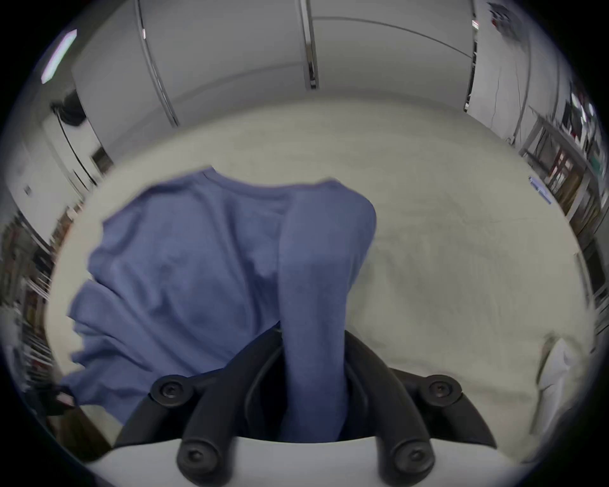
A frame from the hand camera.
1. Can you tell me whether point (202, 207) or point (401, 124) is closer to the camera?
point (202, 207)
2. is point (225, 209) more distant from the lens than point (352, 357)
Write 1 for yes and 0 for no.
1
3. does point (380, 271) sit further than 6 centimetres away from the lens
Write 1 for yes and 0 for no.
1
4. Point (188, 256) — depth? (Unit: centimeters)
20.9
